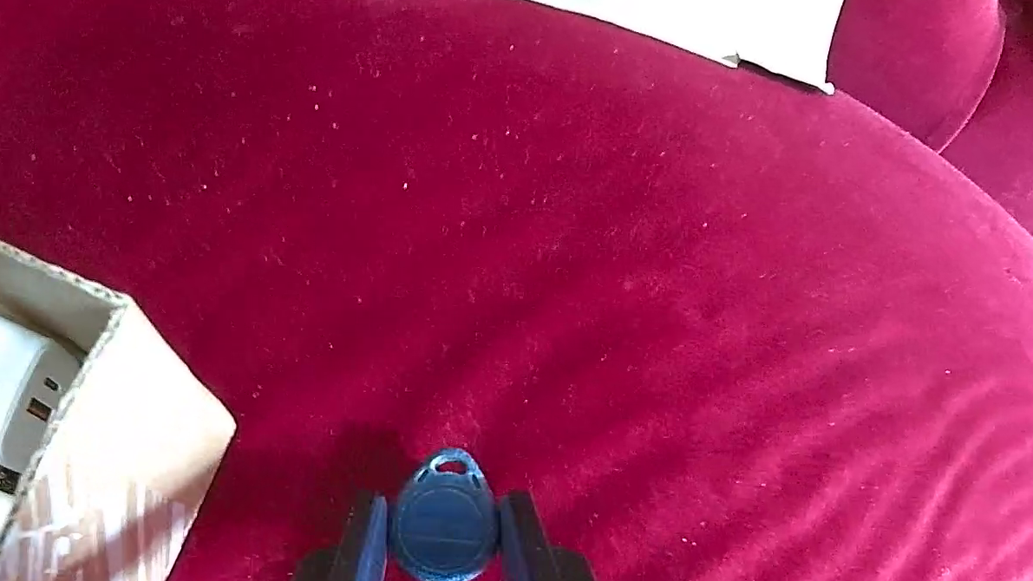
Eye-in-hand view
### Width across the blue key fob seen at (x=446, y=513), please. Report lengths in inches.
About 1.0 inches.

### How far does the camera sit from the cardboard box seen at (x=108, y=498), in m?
About 0.092 meters.

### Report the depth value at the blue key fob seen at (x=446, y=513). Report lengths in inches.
About 4.4 inches.

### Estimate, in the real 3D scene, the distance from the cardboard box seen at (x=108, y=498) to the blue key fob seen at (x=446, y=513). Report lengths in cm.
About 7.3 centimeters.

